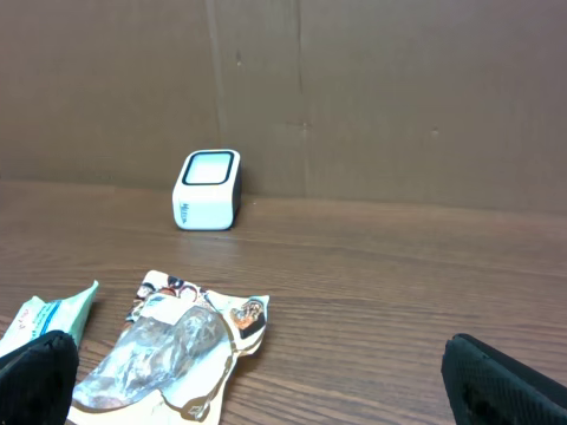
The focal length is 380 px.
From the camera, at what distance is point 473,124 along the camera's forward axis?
547mm

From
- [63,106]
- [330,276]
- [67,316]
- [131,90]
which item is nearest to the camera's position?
[67,316]

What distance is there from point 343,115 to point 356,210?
0.488ft

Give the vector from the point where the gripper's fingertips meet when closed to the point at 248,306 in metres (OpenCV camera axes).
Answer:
(-0.027, 0.053, 0.261)

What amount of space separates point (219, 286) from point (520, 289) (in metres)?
0.323

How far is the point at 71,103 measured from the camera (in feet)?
2.427

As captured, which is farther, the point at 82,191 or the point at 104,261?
the point at 82,191

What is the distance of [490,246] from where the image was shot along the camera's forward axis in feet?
1.623

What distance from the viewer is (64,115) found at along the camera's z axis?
0.759m

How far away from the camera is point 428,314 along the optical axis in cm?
38.4

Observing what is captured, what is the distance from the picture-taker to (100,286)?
0.447 m

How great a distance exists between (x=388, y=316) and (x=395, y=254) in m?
0.122

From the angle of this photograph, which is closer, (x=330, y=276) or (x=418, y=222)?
(x=330, y=276)

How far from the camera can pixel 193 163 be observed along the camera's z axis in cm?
59.9

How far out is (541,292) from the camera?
408mm

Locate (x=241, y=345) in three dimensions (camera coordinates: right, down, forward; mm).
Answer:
(-36, 114, 327)

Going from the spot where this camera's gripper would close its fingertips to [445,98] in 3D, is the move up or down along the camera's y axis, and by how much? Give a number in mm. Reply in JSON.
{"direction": "up", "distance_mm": 193}

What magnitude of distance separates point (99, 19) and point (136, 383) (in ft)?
2.041

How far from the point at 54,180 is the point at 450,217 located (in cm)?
82.4

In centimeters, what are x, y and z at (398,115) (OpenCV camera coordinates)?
(16.8, -14.2, 56.9)

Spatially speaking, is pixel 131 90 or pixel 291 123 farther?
pixel 131 90

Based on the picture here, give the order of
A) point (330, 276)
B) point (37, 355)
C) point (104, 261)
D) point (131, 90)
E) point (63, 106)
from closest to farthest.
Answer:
point (37, 355) → point (330, 276) → point (104, 261) → point (131, 90) → point (63, 106)

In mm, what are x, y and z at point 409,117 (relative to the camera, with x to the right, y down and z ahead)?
(182, -138, 566)

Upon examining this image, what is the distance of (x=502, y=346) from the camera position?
1.124 ft

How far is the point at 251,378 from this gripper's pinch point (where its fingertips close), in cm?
24.8

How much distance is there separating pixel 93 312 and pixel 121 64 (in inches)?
18.34

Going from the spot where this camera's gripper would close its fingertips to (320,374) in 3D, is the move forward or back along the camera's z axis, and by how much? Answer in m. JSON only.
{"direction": "forward", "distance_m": 0.226}
